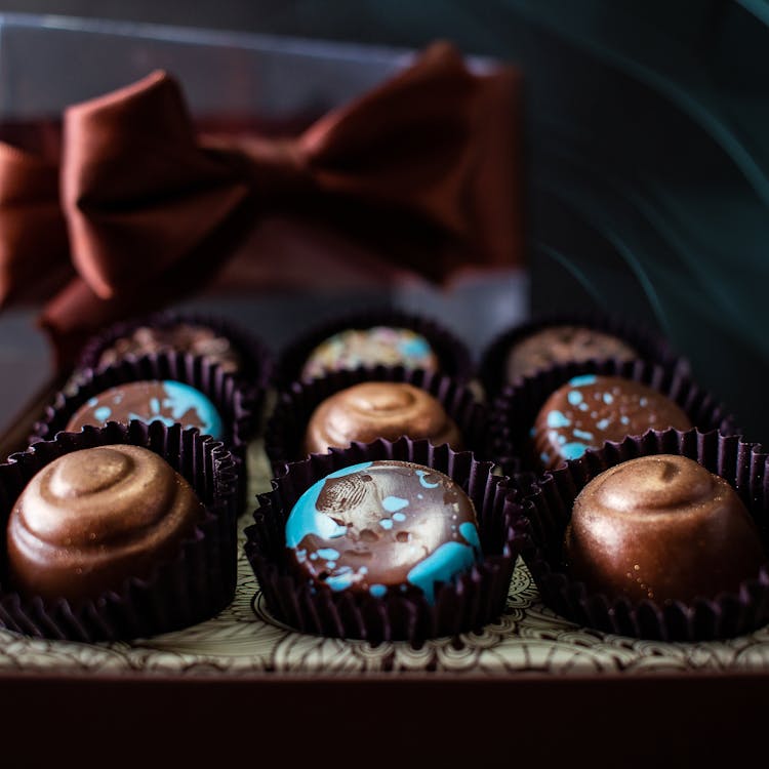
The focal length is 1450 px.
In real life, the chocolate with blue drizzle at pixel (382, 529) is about 3 cm long.
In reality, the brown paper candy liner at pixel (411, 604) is 4 cm wide.
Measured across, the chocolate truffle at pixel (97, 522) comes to 3 cm.
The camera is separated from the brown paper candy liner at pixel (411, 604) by 21 cm.
